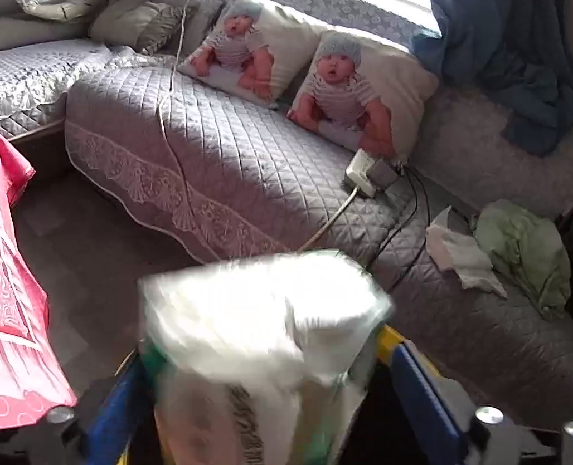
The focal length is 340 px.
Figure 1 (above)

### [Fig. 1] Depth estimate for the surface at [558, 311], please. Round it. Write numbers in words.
Sixty-two centimetres.

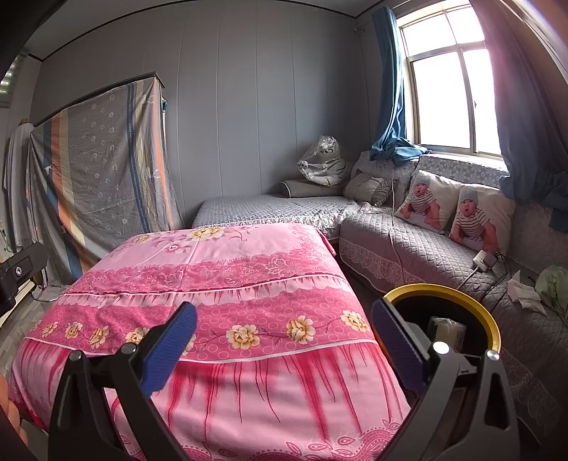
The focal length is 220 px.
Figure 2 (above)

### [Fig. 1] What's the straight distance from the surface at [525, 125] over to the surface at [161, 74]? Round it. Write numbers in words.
One hundred seventeen centimetres.

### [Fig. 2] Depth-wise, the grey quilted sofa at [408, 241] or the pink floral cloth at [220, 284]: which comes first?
The pink floral cloth.

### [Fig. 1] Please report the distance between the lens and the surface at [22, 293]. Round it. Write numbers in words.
Twenty-four centimetres.

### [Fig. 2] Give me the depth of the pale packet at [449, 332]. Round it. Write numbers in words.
Thirty-two centimetres.

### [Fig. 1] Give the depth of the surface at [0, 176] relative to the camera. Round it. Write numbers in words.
Thirty-eight centimetres.

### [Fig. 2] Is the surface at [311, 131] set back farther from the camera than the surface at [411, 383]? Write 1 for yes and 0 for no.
1

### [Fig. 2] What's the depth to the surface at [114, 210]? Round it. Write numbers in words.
One hundred thirty-one centimetres.

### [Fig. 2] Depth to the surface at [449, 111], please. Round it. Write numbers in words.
One hundred twenty-nine centimetres.

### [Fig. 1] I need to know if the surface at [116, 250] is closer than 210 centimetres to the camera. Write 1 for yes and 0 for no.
1

